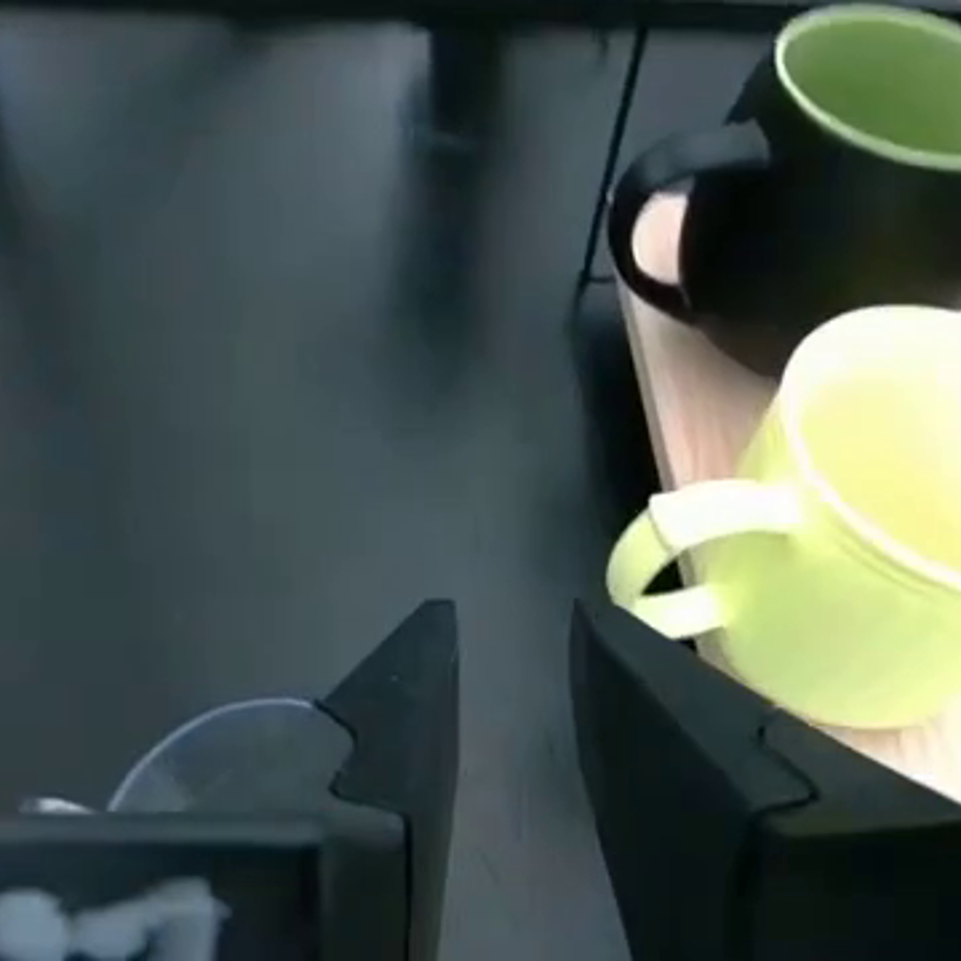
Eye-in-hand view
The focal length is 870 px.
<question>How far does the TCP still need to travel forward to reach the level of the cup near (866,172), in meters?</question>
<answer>0.155</answer>
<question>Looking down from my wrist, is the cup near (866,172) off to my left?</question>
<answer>No</answer>
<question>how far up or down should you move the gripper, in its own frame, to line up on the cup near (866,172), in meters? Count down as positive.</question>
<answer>-0.053</answer>
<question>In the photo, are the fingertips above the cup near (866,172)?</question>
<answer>No</answer>
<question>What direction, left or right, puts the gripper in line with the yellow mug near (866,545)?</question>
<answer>right</answer>
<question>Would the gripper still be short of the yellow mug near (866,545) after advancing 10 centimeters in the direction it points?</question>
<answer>No</answer>
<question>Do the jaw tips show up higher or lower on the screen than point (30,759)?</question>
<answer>Higher</answer>
